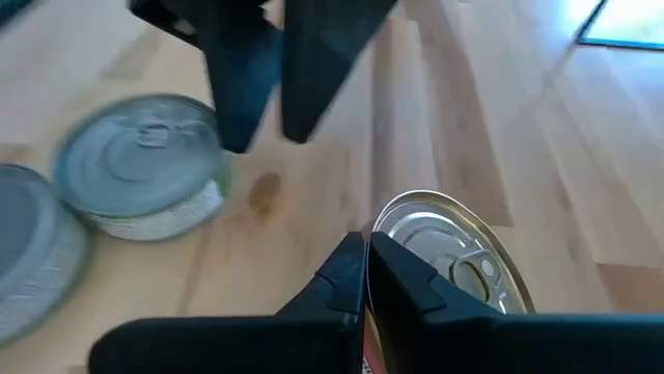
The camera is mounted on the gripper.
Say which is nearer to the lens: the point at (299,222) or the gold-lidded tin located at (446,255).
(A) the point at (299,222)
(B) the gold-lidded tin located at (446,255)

B

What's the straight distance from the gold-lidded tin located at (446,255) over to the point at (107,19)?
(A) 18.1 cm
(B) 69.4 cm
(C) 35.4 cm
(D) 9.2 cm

C

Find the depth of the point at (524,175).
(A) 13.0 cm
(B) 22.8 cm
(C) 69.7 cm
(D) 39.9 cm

B

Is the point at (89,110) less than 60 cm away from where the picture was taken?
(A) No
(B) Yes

B

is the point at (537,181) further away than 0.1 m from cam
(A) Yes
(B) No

A

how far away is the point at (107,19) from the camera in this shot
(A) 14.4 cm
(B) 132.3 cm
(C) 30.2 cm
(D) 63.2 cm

C

